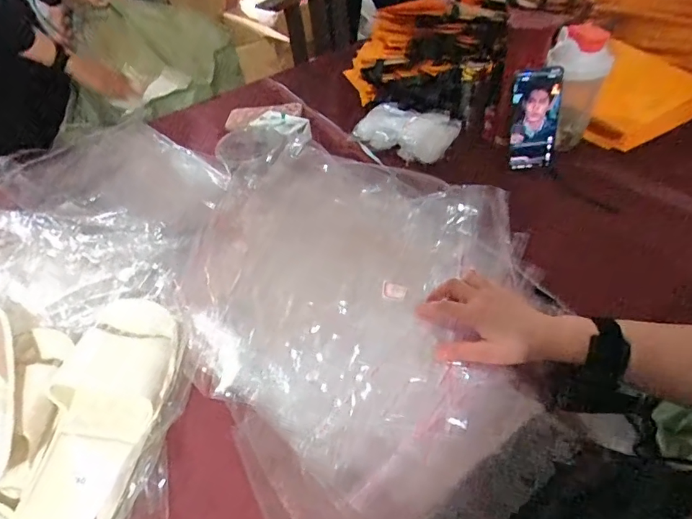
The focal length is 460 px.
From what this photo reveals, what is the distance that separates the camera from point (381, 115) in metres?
0.901

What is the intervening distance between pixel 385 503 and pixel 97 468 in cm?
29.9

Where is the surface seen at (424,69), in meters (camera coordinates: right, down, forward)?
(0.154, -0.372, 0.904)

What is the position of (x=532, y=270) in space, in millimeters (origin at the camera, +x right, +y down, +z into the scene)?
(245, 15, 604)

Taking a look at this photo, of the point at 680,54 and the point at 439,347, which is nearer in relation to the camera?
the point at 439,347

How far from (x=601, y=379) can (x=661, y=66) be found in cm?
65.7

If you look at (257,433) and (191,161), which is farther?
(191,161)

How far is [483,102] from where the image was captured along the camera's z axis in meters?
0.895

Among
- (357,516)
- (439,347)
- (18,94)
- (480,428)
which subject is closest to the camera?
(357,516)

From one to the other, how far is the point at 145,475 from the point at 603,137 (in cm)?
88.2

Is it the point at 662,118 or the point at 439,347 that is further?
the point at 662,118

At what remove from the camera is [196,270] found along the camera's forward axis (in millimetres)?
622

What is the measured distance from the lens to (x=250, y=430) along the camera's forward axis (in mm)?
506

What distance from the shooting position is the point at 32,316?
58.7 cm

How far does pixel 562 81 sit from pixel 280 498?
712 millimetres

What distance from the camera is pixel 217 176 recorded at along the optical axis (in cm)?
88.5

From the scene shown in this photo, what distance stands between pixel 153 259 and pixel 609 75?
0.762 meters

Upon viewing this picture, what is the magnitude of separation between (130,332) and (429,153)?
1.866 ft

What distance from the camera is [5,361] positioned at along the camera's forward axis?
49.4cm

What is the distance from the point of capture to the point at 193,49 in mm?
1433

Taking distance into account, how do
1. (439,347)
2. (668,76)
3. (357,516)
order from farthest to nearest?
(668,76) > (439,347) > (357,516)

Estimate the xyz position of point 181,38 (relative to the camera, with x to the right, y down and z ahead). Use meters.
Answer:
(-0.504, -0.675, 1.411)

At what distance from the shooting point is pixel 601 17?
0.969 meters
